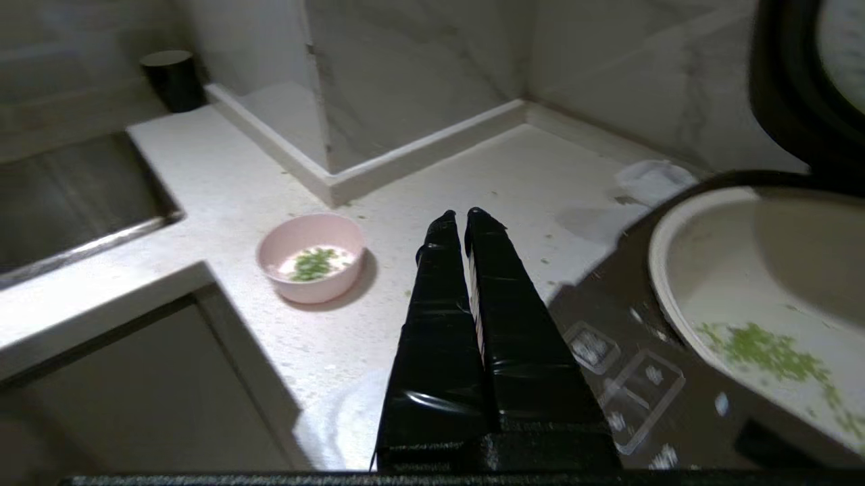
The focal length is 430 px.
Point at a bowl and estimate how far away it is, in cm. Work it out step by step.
Location: (317, 291)
Edges: (265, 275), (364, 242)
Span in the image = √((364 − 265)² + (275 − 242)²) = 104 px
Physical span ≈ 11.9 cm
Distance = focal length × physical span / span in the image = 430 × 11.9 / 104 = 49.2 cm
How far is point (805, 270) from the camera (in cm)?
35.0
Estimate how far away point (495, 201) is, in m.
0.62
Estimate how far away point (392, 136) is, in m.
0.63
